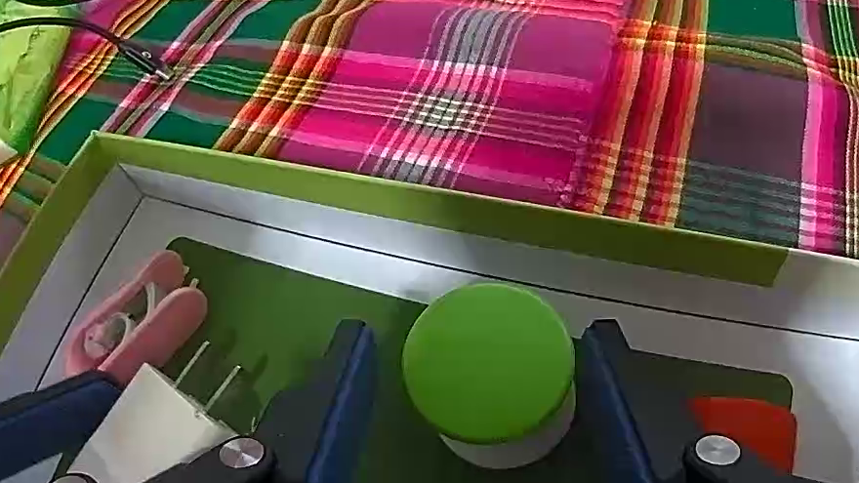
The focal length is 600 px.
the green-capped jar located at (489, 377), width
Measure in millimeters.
33 millimeters
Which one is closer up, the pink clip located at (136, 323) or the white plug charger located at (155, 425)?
The white plug charger
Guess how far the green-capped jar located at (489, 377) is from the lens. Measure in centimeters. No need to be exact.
11 centimeters
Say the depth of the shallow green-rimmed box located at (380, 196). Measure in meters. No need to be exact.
0.14 meters
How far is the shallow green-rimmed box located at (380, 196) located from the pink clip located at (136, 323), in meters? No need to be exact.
0.08 meters
